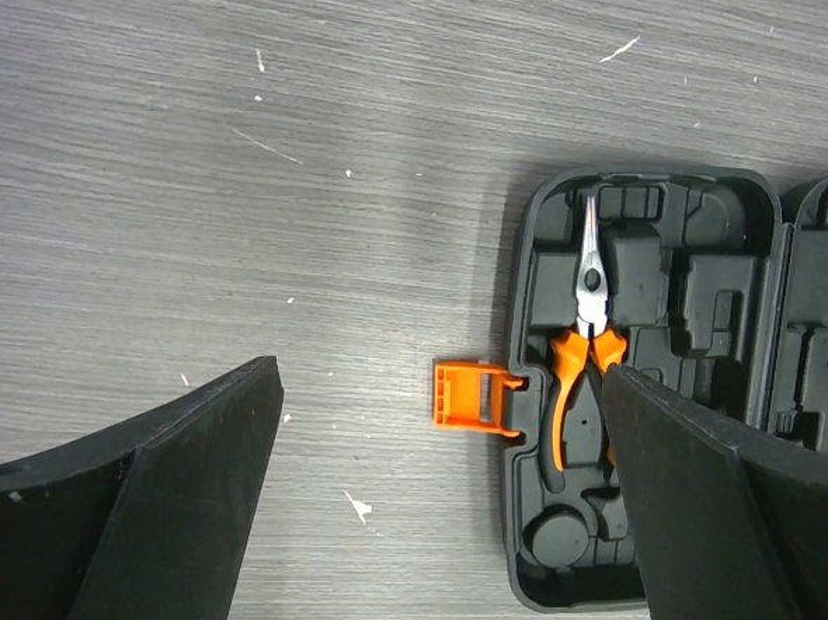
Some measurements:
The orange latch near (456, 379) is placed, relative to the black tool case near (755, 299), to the left in this shot.
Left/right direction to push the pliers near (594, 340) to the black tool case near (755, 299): right.
